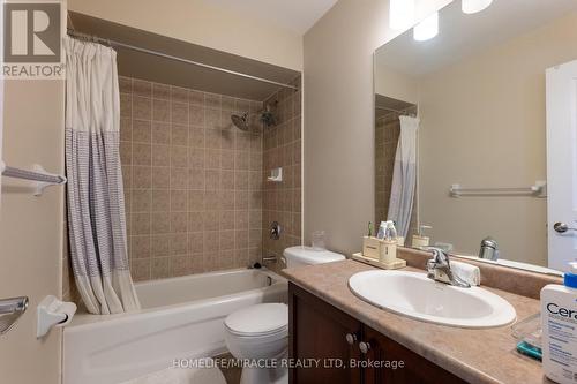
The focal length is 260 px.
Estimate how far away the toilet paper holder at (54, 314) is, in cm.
105.3
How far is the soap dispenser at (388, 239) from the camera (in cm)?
120.1
